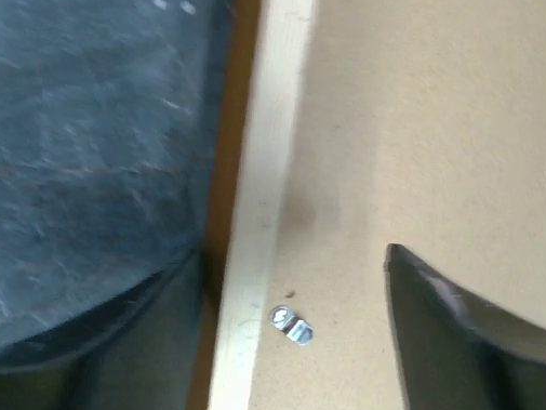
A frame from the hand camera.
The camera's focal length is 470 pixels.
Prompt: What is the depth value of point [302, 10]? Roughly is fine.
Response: Approximately 5 inches.

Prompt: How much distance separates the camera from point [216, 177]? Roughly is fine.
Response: Estimated at 6 inches.

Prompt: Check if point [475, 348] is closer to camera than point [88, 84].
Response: yes

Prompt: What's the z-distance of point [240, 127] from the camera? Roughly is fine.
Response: That's 5 inches.

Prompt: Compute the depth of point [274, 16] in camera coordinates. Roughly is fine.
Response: The camera is 5 inches from point [274, 16].

